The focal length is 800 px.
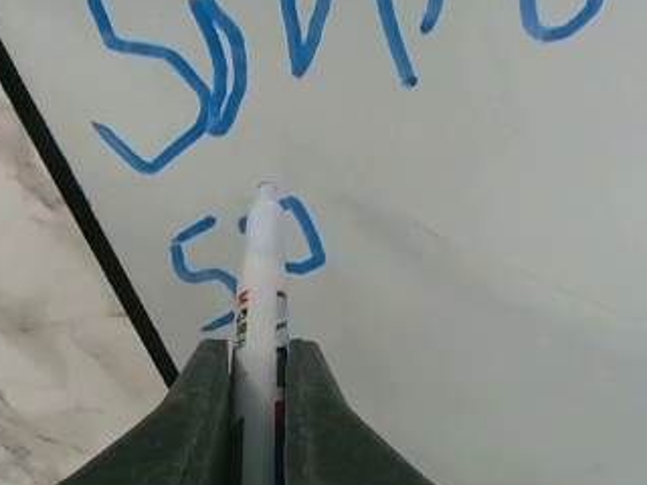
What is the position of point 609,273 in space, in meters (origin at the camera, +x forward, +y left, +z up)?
(0.218, -0.078, -0.009)

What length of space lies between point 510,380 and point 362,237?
0.065 meters

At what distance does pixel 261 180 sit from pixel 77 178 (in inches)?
1.95

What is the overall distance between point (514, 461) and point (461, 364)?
42 millimetres

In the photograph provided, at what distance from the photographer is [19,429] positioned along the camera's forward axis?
14.66 inches

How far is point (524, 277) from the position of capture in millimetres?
220

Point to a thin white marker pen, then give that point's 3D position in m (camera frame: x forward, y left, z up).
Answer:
[257,275], at (0.152, 0.013, -0.006)

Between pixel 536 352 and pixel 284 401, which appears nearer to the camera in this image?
pixel 284 401

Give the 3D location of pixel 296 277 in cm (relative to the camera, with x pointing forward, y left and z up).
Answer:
(22.4, 0.8, -1.0)

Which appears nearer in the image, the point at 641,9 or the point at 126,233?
the point at 641,9

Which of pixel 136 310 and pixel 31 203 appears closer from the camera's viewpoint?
pixel 136 310

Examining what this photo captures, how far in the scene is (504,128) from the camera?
20.0cm

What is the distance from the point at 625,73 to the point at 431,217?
0.059 metres

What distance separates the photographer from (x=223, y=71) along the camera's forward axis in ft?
0.646

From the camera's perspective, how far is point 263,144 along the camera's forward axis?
206 millimetres

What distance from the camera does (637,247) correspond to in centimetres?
21.4

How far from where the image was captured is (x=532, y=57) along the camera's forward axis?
0.192 meters

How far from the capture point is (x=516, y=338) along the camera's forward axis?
0.229 meters
